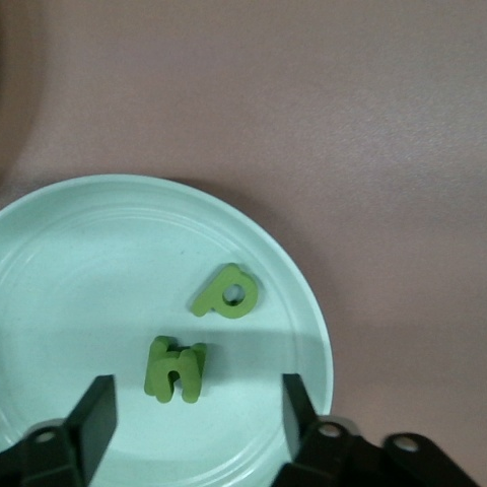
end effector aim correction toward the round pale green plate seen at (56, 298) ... Left: 7.9cm, then up: 2.6cm
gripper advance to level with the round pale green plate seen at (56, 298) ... 4.9cm
